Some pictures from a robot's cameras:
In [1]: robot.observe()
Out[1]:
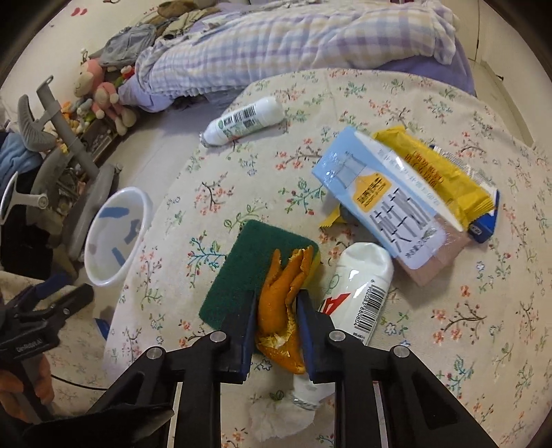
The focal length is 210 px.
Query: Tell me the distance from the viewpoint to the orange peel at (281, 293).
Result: 11.7 centimetres
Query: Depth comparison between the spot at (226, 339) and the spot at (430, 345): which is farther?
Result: the spot at (430, 345)
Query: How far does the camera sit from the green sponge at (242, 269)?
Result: 14.6 centimetres
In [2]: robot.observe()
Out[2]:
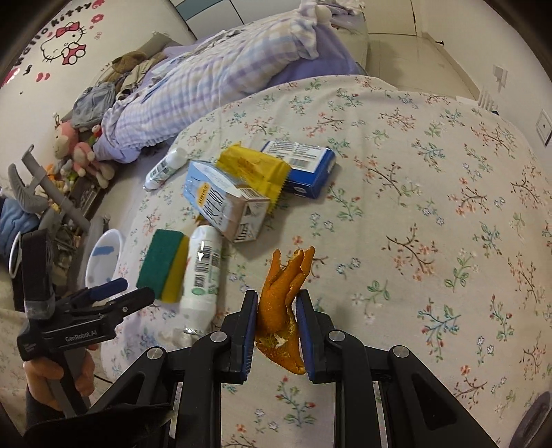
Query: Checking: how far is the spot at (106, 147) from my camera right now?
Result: 93.3 centimetres
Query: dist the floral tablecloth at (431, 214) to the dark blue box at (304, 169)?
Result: 14.2 centimetres
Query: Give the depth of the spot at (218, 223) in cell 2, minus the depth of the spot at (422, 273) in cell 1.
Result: 9.9 centimetres
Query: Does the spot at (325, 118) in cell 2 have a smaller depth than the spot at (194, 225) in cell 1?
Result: no
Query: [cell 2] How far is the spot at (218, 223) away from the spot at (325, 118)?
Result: 21.1 centimetres
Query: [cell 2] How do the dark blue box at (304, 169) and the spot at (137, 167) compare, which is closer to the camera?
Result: the dark blue box at (304, 169)
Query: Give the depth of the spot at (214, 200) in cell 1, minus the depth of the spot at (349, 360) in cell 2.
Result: 15.8 centimetres
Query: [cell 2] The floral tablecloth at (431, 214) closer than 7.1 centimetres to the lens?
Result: no
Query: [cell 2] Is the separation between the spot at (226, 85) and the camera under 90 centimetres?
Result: yes
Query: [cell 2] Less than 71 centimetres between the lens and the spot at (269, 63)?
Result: yes
